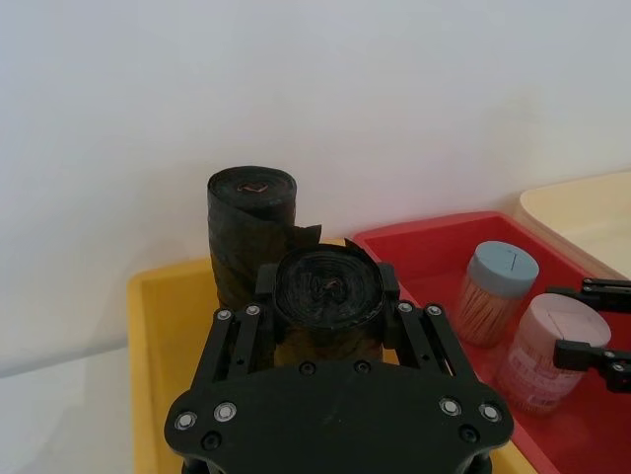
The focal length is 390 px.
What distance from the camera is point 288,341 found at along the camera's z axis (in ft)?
0.503

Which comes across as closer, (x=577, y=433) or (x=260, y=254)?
(x=260, y=254)

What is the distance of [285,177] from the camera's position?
0.232 m

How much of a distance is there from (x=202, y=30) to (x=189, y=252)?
164mm

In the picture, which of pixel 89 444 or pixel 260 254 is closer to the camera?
pixel 260 254

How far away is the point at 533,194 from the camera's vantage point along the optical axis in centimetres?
46.1

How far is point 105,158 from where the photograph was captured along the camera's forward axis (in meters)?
0.254

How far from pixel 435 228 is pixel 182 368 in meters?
0.269

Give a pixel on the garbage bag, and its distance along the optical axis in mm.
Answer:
[325, 295], 157 mm

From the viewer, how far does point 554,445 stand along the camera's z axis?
0.939ft

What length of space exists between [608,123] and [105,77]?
53.4 centimetres

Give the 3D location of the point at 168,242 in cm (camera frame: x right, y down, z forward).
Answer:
(-11.5, 0.3, 30.5)

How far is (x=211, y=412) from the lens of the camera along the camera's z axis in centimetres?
9.9

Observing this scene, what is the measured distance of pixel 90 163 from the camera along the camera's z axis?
251 mm

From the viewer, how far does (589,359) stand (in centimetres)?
23.8

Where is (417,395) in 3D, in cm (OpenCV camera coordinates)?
(2.7, 4.1, 10.1)

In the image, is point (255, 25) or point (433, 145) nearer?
point (255, 25)
